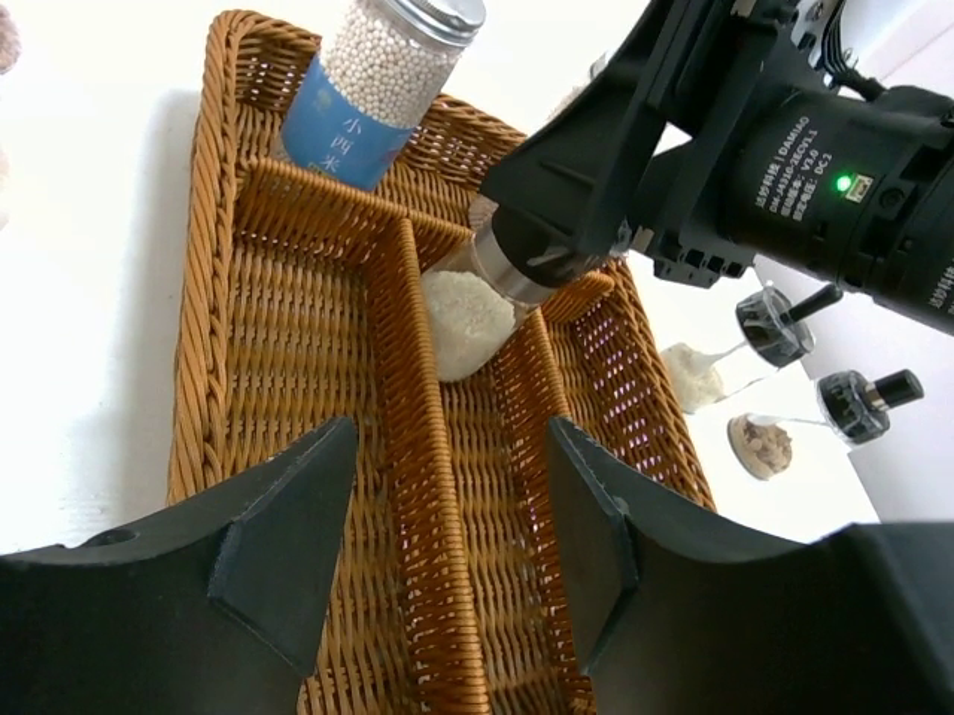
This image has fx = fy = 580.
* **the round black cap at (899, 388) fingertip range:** 44 centimetres
